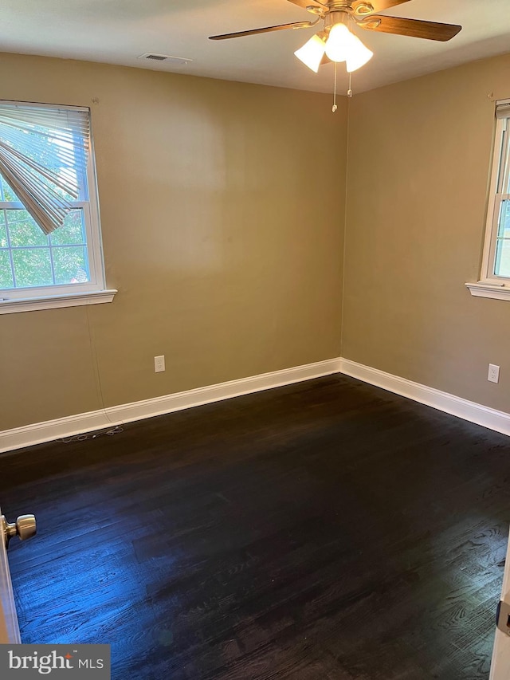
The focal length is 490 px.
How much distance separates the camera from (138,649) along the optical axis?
1.71 m

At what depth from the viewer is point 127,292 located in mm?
3416

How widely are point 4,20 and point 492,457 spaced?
11.5 ft

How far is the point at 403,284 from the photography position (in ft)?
12.9

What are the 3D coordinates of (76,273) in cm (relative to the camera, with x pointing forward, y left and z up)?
(326, 119, 45)

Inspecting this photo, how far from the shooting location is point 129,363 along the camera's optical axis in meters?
3.53

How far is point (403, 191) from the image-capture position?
3.79m

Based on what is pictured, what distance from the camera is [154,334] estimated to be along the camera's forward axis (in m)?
3.60

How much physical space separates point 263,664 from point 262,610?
0.77ft

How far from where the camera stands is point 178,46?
2.74 meters

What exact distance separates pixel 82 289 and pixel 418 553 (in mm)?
2533

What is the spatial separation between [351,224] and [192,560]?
314 cm

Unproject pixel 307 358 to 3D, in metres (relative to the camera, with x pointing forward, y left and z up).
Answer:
(4.45, -0.48, -0.17)

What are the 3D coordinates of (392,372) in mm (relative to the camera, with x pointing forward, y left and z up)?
(4133, -1159, -275)

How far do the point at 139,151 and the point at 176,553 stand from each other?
2.51 metres

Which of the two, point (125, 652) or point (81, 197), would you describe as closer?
point (125, 652)

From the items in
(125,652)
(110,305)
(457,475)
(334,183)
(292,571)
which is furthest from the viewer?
(334,183)

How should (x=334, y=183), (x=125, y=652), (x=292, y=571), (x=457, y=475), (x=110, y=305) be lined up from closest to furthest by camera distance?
(x=125, y=652)
(x=292, y=571)
(x=457, y=475)
(x=110, y=305)
(x=334, y=183)

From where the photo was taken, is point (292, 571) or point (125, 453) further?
point (125, 453)

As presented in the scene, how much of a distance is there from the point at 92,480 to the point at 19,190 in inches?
69.4

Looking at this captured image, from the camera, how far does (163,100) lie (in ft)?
10.9

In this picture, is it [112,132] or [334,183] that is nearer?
[112,132]

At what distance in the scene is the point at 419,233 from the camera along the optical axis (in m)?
3.71
